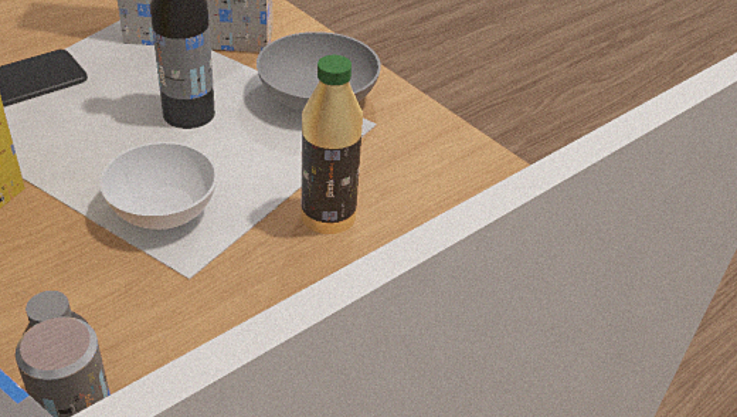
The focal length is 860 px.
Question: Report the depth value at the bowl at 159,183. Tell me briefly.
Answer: The bowl at 159,183 is at a depth of 877 millimetres.

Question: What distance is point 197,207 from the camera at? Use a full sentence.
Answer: The estimated depth of point 197,207 from the camera is 809 millimetres.

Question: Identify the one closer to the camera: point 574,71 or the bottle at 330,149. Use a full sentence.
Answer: Of the bottle at 330,149 and point 574,71, the one nearer the lens is the bottle at 330,149.

